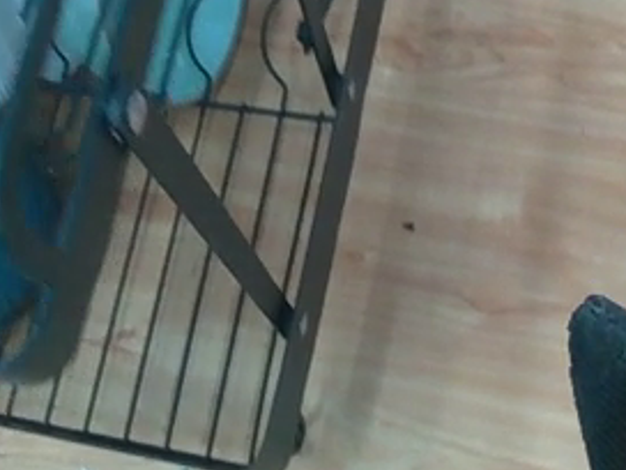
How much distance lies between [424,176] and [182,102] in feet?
0.37

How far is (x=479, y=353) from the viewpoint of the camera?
414mm

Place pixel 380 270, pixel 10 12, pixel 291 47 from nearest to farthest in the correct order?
pixel 10 12 < pixel 380 270 < pixel 291 47

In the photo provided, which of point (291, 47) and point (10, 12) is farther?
point (291, 47)

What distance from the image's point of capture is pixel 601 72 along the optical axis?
442 mm

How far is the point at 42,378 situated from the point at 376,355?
240 mm

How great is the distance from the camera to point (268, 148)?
0.46m

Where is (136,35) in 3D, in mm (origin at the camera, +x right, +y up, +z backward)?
(-35, 39, -193)

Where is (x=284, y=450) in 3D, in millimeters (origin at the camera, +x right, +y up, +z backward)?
(-11, -85, -399)

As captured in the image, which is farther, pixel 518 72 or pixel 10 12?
pixel 518 72

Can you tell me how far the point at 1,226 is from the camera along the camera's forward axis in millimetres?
169

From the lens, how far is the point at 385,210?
0.44m

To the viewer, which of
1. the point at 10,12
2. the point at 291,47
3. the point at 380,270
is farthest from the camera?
the point at 291,47

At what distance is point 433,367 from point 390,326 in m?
0.03

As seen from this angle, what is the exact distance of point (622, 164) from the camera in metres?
0.43

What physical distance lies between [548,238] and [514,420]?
7.8cm

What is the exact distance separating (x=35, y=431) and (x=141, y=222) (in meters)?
0.10

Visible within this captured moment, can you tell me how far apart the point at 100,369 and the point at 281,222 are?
10.3 centimetres

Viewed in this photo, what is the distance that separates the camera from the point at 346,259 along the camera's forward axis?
43.4 cm

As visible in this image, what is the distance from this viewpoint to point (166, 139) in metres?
0.22

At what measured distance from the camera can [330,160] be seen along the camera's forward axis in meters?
0.42

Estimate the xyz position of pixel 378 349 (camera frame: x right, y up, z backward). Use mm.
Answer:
(28, -48, -421)
